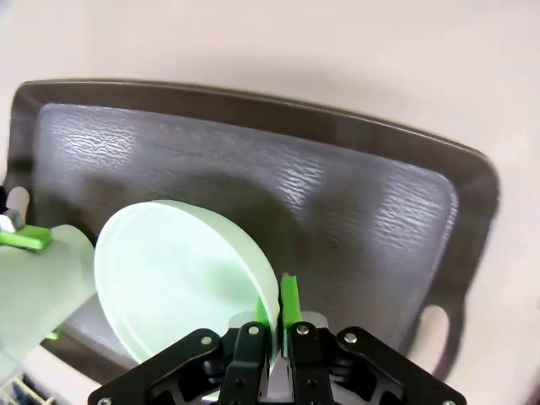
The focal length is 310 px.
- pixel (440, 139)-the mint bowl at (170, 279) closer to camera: pixel (440, 139)
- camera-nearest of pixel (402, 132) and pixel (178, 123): pixel (402, 132)
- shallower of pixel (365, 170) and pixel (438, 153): pixel (438, 153)
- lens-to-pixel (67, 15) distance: 0.19m
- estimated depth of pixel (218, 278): 0.17m
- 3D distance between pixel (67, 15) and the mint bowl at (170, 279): 0.25m
